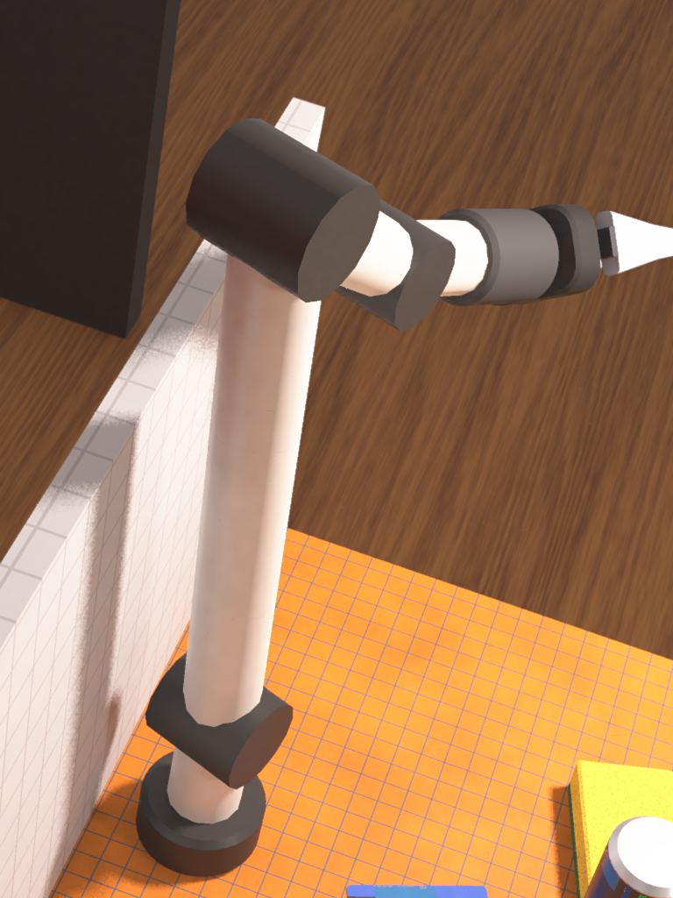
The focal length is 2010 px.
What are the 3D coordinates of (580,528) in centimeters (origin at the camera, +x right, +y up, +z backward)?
(30.3, -9.9, -249.9)

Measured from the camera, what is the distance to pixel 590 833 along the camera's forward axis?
122.1cm

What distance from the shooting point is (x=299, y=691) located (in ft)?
4.269

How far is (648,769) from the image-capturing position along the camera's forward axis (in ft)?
4.151

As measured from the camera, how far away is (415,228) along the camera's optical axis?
1.106m

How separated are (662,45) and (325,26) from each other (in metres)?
0.582

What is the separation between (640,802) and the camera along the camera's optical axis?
4.084ft

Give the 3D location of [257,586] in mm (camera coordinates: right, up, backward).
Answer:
(-40, -70, -1022)

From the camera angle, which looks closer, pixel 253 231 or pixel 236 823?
pixel 253 231

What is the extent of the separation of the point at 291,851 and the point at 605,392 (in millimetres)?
1570

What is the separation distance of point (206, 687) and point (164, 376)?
18.7 cm

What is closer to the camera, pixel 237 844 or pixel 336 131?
pixel 237 844

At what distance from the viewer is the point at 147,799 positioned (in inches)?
46.39

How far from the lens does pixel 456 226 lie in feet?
3.797

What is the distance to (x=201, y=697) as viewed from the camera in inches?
43.08

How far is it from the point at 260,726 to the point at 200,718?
3.4 centimetres

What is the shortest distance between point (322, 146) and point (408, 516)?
0.768 m

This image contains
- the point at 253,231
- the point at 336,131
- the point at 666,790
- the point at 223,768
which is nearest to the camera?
the point at 253,231

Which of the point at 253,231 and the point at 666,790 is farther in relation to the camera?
the point at 666,790

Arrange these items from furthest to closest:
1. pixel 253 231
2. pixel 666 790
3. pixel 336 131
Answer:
1. pixel 336 131
2. pixel 666 790
3. pixel 253 231

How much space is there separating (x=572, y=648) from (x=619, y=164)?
1.844m

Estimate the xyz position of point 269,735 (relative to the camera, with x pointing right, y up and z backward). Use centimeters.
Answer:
(-3.8, -16.1, -112.8)

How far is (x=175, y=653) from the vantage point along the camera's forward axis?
1.307 metres
